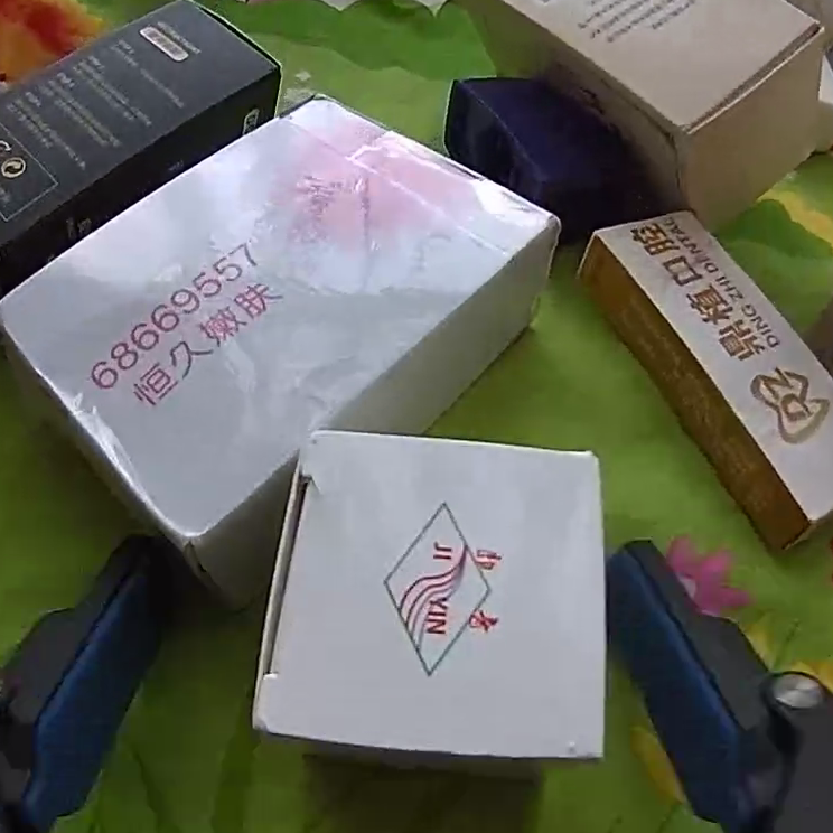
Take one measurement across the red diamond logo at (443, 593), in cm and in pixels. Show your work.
Real size ≈ 1.1 cm
Opposite edges: (398, 560), (473, 615)
Apparent size = √((473 − 398)² + (615 − 560)²) = 93 px
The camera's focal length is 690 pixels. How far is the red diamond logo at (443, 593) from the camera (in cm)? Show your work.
Distance from the camera = focal length × real size / apparent size = 690 × 1.1 / 93 = 8.2 cm
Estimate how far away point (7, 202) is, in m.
0.121
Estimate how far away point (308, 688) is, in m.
0.071
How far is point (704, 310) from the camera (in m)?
0.136
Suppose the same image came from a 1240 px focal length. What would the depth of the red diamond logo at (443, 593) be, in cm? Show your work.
Distance from the camera = focal length × real size / apparent size = 1240 × 1.1 / 93 = 14.7 cm
